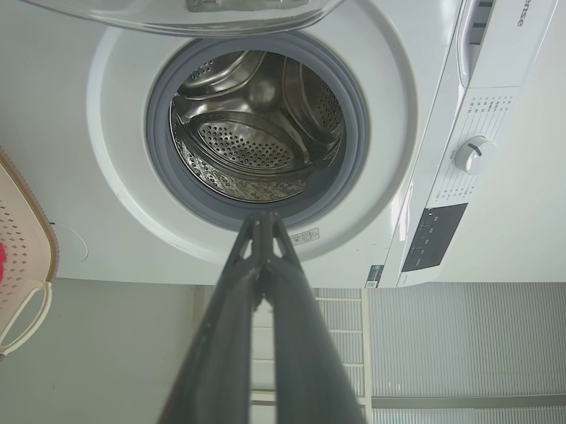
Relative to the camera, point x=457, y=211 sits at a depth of 21.0 in.
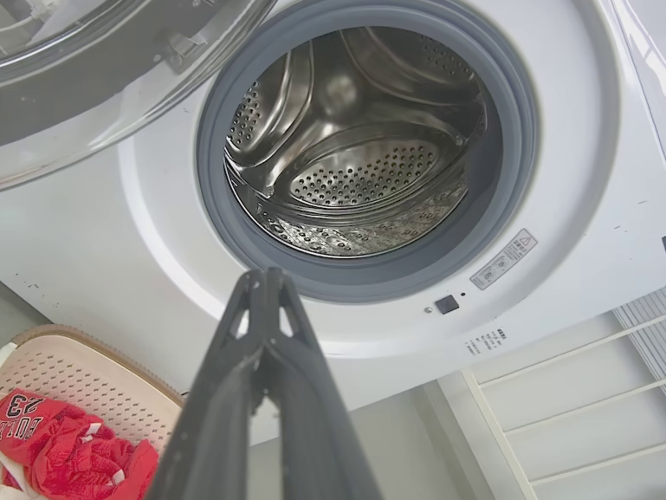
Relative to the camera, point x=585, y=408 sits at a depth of 64.7 in.
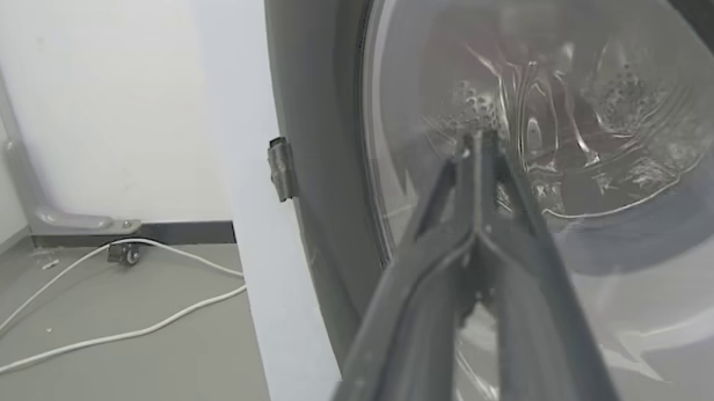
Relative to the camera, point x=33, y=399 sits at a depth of 38.6 in.
